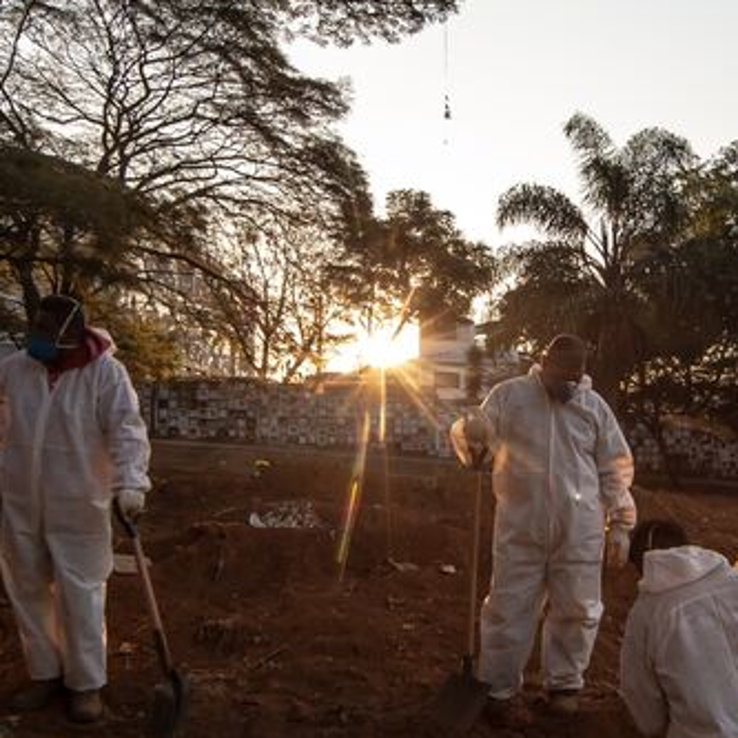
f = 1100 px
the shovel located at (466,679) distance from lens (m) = 5.0
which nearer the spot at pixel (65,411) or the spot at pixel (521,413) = spot at pixel (65,411)
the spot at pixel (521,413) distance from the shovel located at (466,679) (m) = 1.2
